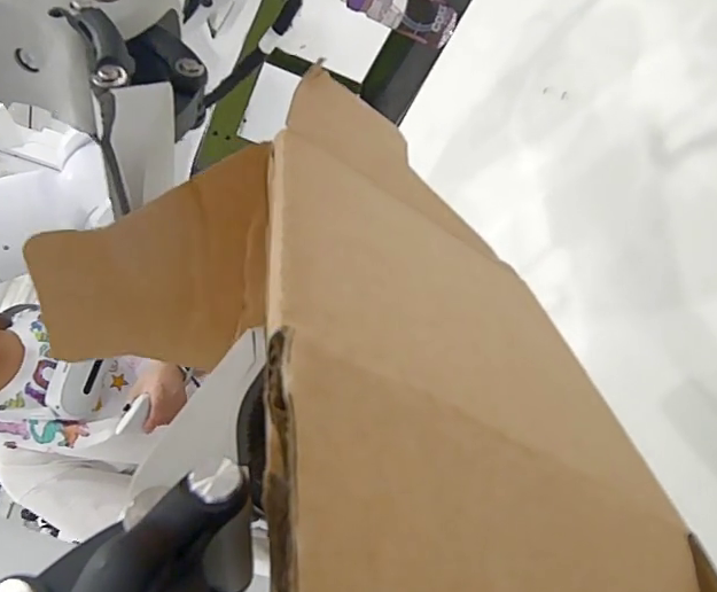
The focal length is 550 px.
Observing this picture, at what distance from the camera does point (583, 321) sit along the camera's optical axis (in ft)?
0.928

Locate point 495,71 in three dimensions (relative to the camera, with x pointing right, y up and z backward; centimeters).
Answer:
(10.2, 17.0, -42.2)

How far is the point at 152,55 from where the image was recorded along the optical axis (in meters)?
0.162

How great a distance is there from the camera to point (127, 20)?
160 millimetres

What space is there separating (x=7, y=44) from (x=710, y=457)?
280mm

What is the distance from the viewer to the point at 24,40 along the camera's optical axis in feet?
0.513

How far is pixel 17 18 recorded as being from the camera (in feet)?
0.495

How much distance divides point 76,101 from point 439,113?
381mm

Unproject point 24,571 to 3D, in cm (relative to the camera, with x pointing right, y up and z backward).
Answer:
(-25.2, -20.8, -37.3)

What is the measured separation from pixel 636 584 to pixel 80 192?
50.5 centimetres

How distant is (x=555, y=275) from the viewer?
308 millimetres

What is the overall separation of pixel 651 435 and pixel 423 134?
36.0 cm

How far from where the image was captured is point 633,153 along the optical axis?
27.8 cm

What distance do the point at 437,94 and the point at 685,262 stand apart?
1.083ft

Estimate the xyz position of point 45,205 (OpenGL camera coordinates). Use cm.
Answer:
(-27.7, 8.2, -45.7)

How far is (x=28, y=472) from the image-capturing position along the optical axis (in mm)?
758

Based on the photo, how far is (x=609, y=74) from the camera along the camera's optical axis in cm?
30.6
